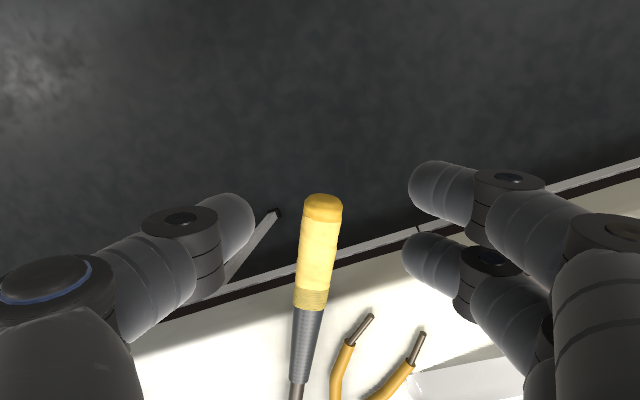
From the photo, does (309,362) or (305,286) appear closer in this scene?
(305,286)

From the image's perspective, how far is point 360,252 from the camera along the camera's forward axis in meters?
0.354

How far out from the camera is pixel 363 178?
1.052m

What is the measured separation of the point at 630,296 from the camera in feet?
0.205

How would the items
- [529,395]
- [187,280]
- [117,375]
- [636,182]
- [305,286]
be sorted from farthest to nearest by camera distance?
[636,182] → [305,286] → [187,280] → [529,395] → [117,375]

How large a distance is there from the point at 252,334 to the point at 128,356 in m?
0.247

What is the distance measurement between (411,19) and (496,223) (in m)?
0.917

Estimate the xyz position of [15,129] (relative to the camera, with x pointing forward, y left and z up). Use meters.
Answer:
(1.004, 0.806, 0.187)

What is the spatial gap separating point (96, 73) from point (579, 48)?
1.194 meters

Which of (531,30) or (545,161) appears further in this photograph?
(545,161)

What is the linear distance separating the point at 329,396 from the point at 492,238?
26.9 centimetres

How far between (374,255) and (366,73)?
2.335ft

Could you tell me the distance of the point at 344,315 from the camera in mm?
305

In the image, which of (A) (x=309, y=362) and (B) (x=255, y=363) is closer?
(A) (x=309, y=362)

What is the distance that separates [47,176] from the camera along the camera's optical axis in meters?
1.053

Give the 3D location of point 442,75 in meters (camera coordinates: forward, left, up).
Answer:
(0.949, -0.307, 0.312)

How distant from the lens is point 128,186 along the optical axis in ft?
3.490

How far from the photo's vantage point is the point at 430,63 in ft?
3.080

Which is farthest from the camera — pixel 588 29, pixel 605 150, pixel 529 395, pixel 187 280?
pixel 605 150

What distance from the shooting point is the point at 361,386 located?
1.096ft

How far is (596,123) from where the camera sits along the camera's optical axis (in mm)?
993

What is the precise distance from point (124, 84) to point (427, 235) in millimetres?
1018

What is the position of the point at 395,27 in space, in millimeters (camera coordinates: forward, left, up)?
(909, -181, 413)
